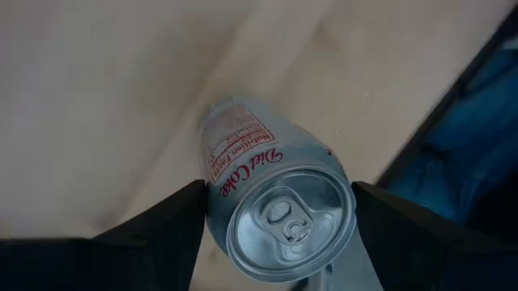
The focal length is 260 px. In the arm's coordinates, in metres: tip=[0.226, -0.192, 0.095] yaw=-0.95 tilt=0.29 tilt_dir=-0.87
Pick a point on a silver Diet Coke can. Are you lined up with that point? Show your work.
Silver Diet Coke can: at (267, 194)
Going straight down, the gripper lands at: (284, 193)
Offset right in the picture ~ -0.010 m
Offset up in the picture ~ 0.006 m
Picture right, in the arm's axes = (cos(yaw), sin(yaw)) = (cos(-0.95), sin(-0.95)) = (0.582, -0.813)
Picture up, in the arm's axes = (-sin(yaw), cos(yaw)) = (0.813, 0.582)
Move = offset right * picture right + offset up * picture up = -0.010 * (0.582, -0.813) + 0.006 * (0.813, 0.582) = (-0.001, 0.012) m
Goal = tip + move = (0.226, -0.192) + (-0.001, 0.012) = (0.225, -0.180) m
Length of the move = sqrt((-0.001)**2 + 0.012**2) = 0.012 m
Lined up (within 0.02 m)? 0.012 < 0.02, so yes
